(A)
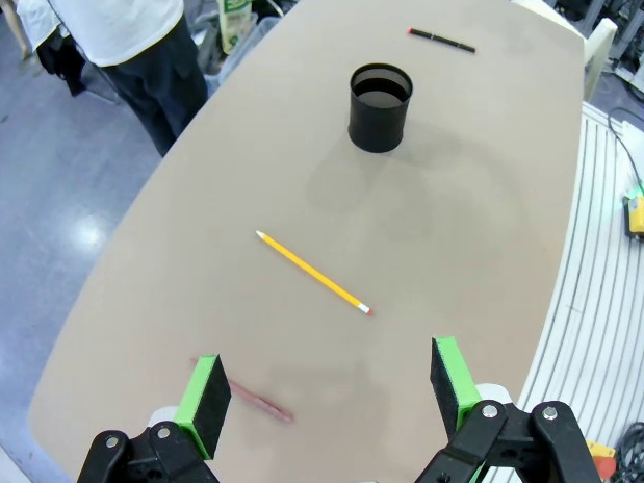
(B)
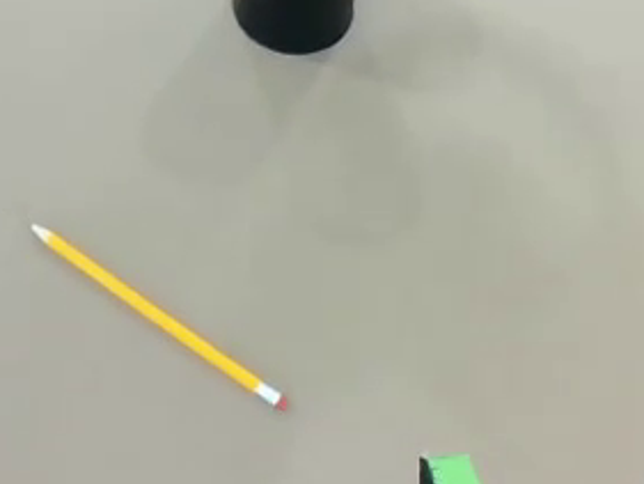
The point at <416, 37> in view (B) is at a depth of 56 centimeters.
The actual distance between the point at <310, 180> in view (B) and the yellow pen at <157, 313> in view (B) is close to 13 centimeters.
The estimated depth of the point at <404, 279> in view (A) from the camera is 47 centimeters.
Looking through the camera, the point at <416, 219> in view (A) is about 49 centimeters away.
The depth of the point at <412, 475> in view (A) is 38 centimeters.
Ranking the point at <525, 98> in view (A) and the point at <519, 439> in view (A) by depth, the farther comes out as the point at <525, 98> in view (A).
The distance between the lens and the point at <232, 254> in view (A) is 49 centimeters.
